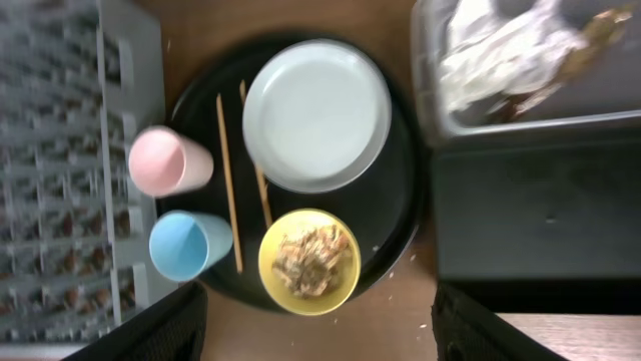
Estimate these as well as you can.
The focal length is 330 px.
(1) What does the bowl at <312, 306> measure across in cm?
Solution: 12.1 centimetres.
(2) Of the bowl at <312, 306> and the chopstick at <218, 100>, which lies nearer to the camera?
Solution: The bowl.
